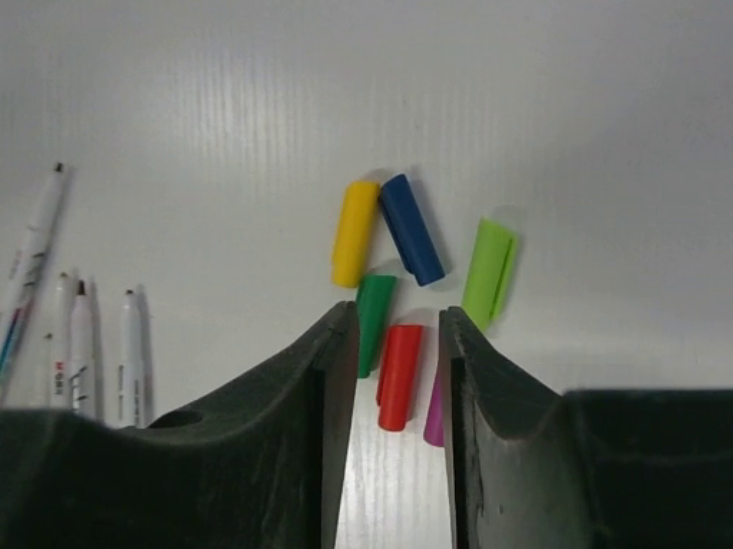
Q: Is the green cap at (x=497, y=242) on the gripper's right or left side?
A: right
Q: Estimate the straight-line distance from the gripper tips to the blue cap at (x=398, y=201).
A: 6.9 cm
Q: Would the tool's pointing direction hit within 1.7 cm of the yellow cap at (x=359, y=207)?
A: nope
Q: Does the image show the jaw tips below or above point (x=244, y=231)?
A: below
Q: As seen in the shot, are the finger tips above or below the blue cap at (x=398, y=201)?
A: below
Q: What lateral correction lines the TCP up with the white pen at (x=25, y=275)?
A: left: 18.2 cm
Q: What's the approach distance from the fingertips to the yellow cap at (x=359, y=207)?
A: 6.6 cm
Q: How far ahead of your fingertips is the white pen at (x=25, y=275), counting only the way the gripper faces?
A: 7.3 cm
